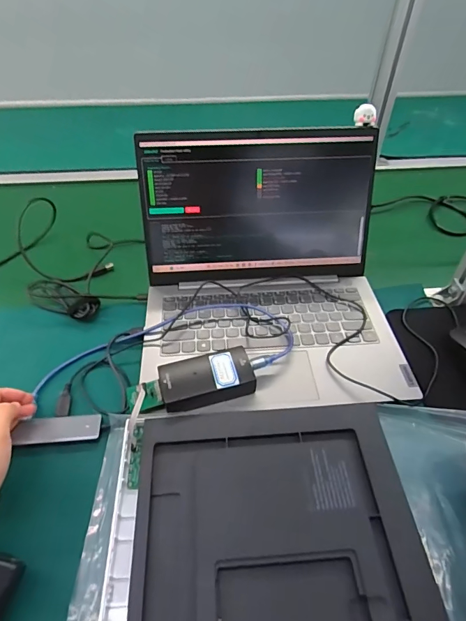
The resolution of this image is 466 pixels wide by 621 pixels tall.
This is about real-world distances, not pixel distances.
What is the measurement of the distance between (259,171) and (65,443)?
0.413 metres

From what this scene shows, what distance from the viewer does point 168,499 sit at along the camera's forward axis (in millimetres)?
376

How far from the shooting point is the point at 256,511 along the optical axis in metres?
0.360

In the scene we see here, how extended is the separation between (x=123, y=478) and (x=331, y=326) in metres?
0.314

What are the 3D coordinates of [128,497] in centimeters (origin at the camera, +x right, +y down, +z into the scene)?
(-10.2, 18.3, 38.7)

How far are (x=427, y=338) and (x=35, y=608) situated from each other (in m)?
0.510

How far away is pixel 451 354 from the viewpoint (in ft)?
1.641

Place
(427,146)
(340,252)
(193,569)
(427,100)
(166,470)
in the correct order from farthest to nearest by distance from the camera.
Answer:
1. (427,100)
2. (427,146)
3. (340,252)
4. (166,470)
5. (193,569)

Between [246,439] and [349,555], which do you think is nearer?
[349,555]

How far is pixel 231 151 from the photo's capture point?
528 mm

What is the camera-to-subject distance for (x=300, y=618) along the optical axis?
1.038ft

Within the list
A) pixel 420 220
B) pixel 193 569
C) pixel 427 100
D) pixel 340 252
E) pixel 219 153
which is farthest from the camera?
pixel 427 100

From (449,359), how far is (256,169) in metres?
0.353

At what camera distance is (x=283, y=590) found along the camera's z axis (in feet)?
1.077

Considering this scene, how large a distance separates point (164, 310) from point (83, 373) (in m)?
0.135

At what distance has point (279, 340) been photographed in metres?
0.511

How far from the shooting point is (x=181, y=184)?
0.538 metres

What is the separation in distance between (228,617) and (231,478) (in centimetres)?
10.5

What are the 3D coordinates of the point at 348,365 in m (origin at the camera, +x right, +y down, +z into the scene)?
(0.142, 0.068, 0.487)

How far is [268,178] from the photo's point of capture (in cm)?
54.8

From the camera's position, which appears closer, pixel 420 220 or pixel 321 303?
pixel 321 303

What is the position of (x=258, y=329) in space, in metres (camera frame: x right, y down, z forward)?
(0.034, 0.026, 0.527)

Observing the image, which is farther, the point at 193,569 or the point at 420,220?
the point at 420,220
